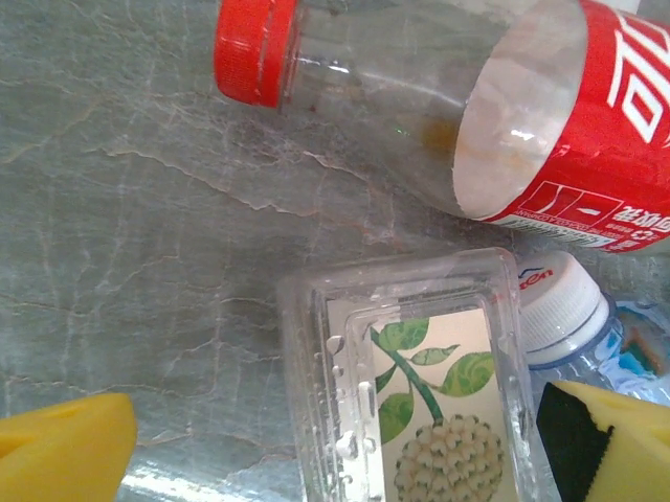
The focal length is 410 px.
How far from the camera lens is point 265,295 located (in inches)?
5.45

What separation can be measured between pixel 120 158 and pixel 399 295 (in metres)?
0.102

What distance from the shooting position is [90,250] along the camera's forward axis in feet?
0.428

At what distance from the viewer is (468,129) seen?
0.337ft

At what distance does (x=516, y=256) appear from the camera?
0.152 m

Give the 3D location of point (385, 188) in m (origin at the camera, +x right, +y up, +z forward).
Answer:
(0.020, 0.022, 0.145)

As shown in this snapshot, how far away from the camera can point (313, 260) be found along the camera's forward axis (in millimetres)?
141

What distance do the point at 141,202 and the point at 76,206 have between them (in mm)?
20

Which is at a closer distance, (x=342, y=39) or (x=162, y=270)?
(x=342, y=39)

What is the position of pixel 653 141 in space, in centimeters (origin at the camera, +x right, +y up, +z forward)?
(7.3, 2.5, 9.3)

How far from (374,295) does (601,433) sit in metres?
0.047

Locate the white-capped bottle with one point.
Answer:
(560, 309)

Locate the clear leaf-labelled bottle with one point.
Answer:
[419, 387]

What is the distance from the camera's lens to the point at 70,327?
5.08 inches

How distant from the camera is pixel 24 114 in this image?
0.423ft

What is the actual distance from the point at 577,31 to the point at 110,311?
14.9 cm

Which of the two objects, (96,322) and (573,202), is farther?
(96,322)

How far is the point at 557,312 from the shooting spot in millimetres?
108
